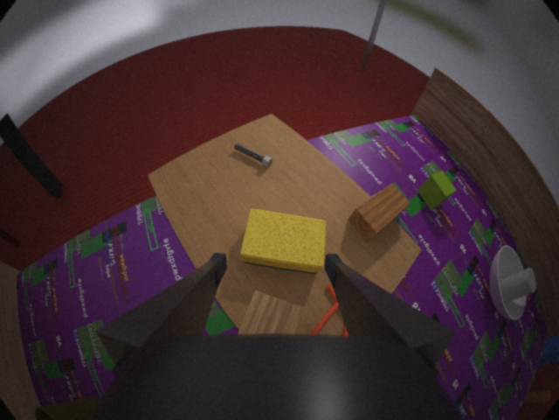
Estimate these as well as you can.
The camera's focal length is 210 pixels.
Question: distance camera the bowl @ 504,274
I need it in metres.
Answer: 0.24 m

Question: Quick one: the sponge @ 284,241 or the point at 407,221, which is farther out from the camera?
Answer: The point at 407,221

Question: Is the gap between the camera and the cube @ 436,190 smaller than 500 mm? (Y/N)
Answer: Y

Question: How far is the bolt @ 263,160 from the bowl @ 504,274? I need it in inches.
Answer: 21 in

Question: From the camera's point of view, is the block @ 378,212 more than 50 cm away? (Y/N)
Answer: N

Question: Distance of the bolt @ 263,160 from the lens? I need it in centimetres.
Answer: 31 cm

